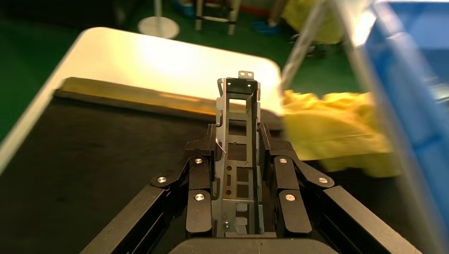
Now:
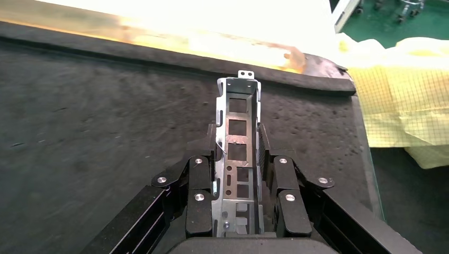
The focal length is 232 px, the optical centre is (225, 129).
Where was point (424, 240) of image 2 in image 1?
hidden
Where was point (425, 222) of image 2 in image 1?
hidden
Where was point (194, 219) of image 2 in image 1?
on the gripper
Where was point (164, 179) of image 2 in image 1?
on the gripper
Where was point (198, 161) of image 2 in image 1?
on the gripper
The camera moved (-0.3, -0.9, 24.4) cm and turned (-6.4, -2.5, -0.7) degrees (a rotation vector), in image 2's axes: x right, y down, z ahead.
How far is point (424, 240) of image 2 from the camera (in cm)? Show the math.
Same point in image 1: hidden, so can't triangulate
Estimated depth ≈ 31.4 cm
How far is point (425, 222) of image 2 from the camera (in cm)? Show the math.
Same point in image 1: hidden, so can't triangulate
Estimated depth ≈ 32.5 cm
